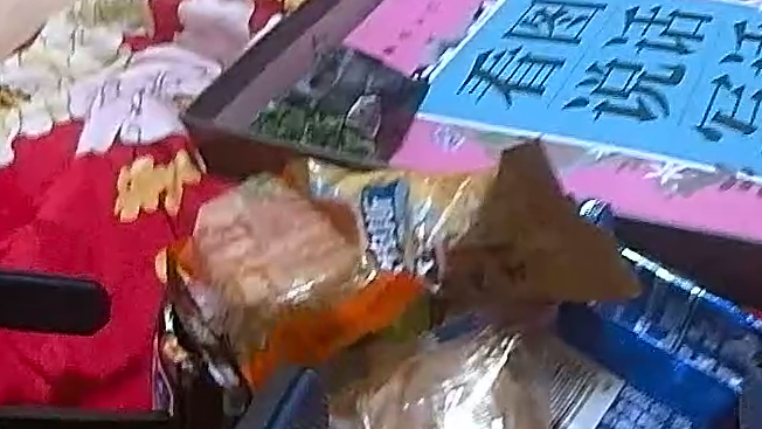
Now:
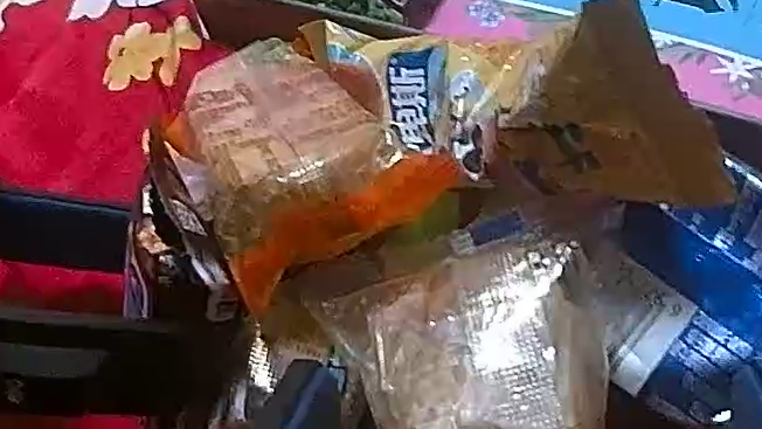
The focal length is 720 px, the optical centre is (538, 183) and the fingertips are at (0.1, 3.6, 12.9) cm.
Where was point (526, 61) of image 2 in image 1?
[467, 194]
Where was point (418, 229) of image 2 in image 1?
[399, 330]
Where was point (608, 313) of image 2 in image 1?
[551, 392]
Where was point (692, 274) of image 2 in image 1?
[618, 355]
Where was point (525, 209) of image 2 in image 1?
[480, 311]
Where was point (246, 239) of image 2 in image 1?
[254, 348]
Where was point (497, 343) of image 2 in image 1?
[458, 418]
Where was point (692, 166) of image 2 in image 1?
[604, 271]
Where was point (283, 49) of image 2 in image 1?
[273, 184]
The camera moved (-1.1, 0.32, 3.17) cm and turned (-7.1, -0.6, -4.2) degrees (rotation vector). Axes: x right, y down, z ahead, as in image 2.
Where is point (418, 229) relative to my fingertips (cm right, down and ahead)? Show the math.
Match in image 1: (399, 330)
Lens distortion: too large to triangulate
Depth ≈ 13.0 cm
Right of the camera = (x - centre x) · depth / focal length = (418 - 538) · 13.0 / 720 = -2.2 cm
Down from the camera = (y - centre y) · depth / focal length = (229 - 183) · 13.0 / 720 = 0.8 cm
Offset = (right, down, depth) - fingertips = (-2.2, 0.8, 13.0) - (0.1, 3.6, 12.9) = (-2.3, -2.8, 0.1) cm
Would the fingertips close on that exact spot? no
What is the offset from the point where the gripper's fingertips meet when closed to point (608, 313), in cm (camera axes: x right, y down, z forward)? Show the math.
Match in image 1: (551, 392)
Lens distortion: small
Corrected for the turn = (551, 392) rotated by (7.1, 0.6, 4.2) degrees = (546, 299)
Shift in x = 546 - 608 = -62 px
Pixels from centre = 546 - 538 = 8 px
Depth = (focal length · move right - pixels from centre · move ahead) / shift = (720 · (-1.1) - 8 · 3.17) / (-62) = (-792 - 25.36) / (-62) = -817.36 / (-62) = 13.2 cm
Right of the camera = (x - centre x) · depth / focal length = (608 - 538) · 13.2 / 720 = 1.3 cm
Down from the camera = (y - centre y) · depth / focal length = (313 - 183) · 13.2 / 720 = 2.4 cm
Offset = (right, down, depth) - fingertips = (1.3, 2.4, 13.2) - (0.1, 3.6, 12.9) = (1.2, -1.2, 0.3) cm
Would the fingertips close on that exact spot? maybe
